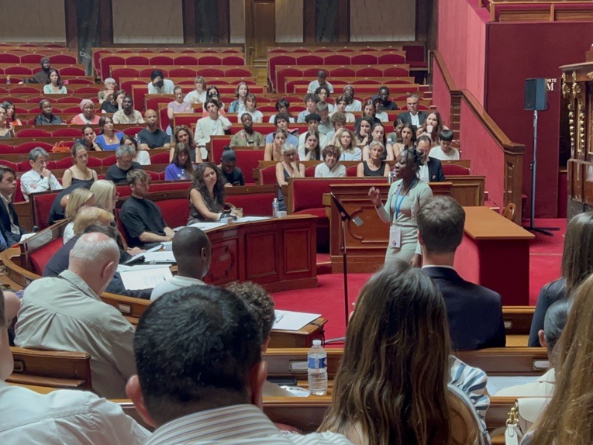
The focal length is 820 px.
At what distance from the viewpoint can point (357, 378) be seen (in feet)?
5.29

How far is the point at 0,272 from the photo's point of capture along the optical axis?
4.38 meters

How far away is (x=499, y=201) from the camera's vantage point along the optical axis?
369 inches

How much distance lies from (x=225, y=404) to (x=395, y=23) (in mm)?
16751

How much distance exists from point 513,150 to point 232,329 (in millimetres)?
8212

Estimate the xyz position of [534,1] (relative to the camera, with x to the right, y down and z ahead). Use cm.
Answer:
(326, -303, 1119)

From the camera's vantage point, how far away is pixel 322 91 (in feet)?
37.3

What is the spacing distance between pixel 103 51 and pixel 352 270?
32.4ft

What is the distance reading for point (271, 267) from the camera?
6984 millimetres

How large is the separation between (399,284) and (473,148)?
9.14m

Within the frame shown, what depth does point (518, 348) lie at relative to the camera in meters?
2.72

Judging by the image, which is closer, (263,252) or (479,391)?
(479,391)

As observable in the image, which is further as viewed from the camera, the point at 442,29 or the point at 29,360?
the point at 442,29

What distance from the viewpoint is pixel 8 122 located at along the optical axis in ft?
32.4

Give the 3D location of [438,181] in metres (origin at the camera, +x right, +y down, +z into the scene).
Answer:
(1.31, -0.38, 7.53)

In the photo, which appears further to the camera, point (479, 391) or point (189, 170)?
point (189, 170)

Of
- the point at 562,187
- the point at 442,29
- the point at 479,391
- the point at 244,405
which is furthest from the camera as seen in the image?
the point at 442,29

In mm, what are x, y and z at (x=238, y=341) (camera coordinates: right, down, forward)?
(-81, 167, 1143)

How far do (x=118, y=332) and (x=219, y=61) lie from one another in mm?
12820

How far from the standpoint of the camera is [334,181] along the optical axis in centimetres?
788

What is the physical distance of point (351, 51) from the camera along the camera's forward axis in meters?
15.7

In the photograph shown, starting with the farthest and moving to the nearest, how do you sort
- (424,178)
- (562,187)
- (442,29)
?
1. (442,29)
2. (562,187)
3. (424,178)

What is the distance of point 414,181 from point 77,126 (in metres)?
6.25
